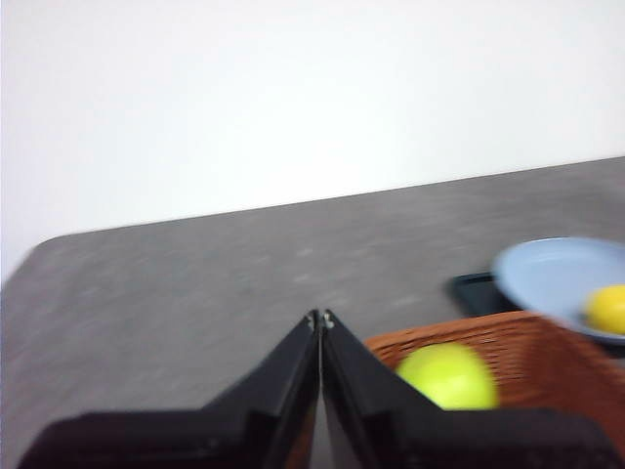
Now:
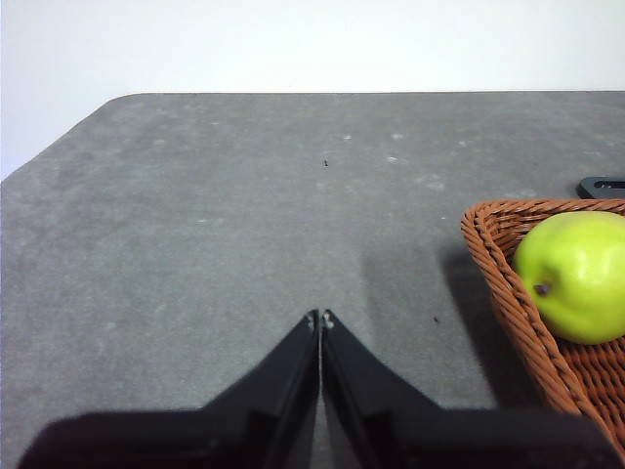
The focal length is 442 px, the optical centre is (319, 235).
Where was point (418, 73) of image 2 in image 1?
[316, 185]
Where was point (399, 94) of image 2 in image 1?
[303, 203]
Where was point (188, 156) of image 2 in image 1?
[120, 305]
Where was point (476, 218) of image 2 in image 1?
hidden
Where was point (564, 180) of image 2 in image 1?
[439, 280]
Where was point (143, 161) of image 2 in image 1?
[76, 317]
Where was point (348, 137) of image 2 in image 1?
[262, 258]
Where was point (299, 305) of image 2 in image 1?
hidden
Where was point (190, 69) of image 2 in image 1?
[109, 208]
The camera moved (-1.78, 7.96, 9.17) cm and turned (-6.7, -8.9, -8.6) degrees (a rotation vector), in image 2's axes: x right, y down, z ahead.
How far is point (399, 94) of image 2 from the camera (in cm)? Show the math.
In image 1: (303, 203)
Lens distortion: small
Corrected for the turn = (303, 203) rotated by (6.7, 8.9, 8.6) degrees = (381, 153)
Disparity in y = 153 - 94 = 59 px
Pixels from centre = 153 - 235 = -82 px
Depth = (focal length * move down - pixels from centre * move ahead) / disparity = (442 * 7.96 - (-82) * 9.17) / 59 = (3518.32 - (-751.94)) / 59 = 4270.26 / 59 = 72.4 cm
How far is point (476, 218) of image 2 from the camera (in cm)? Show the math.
In image 1: hidden, so can't triangulate
Depth by eye ≈ 28.4 cm
